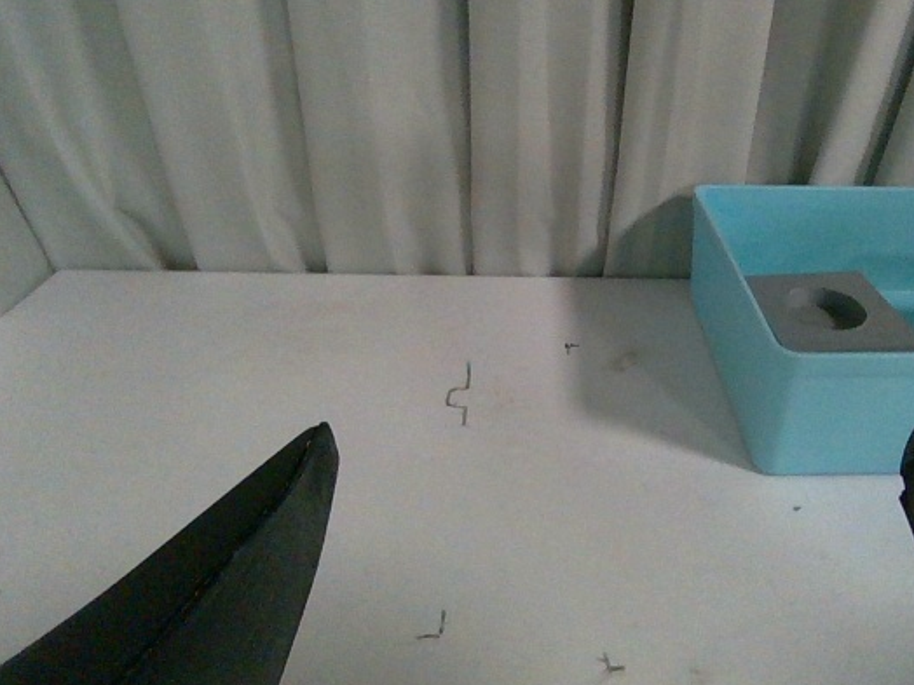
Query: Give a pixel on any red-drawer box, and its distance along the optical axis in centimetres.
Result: I'd need a view that shows the red-drawer box, and this one doesn't.
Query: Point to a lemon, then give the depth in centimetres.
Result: I can't see the lemon here.
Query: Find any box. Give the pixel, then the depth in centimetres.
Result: (893, 410), 40.8 cm
